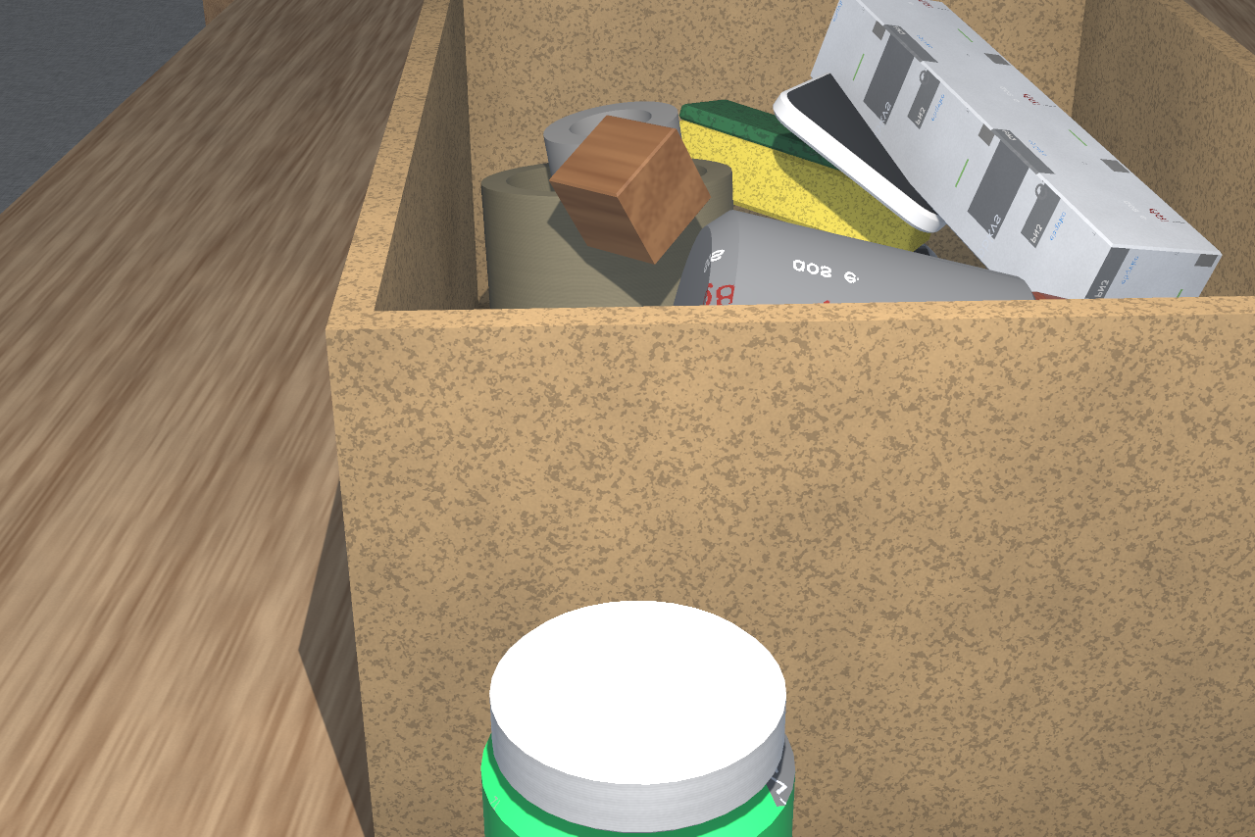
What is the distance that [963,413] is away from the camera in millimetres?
411

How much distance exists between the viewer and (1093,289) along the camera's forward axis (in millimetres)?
532

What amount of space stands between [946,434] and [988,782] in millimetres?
112

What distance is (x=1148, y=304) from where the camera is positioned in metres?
0.406

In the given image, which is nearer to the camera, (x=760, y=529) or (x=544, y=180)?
(x=760, y=529)

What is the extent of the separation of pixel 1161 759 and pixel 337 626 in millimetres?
275

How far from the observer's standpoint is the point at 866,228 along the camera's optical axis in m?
0.659

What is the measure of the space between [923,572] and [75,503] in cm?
36.9

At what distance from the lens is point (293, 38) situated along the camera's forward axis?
1.254 metres

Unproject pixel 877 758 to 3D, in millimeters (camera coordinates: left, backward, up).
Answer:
(-68, -460, -93)

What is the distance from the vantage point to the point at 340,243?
895 millimetres

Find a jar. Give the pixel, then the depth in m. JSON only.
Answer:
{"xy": [637, 729], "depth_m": 0.307}

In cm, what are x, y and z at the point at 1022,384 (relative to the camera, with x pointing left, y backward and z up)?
(-9.6, -40.8, 0.8)

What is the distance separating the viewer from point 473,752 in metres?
0.455

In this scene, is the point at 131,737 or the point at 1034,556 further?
the point at 131,737

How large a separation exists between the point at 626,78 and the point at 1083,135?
243 millimetres

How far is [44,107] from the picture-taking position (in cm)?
312.3
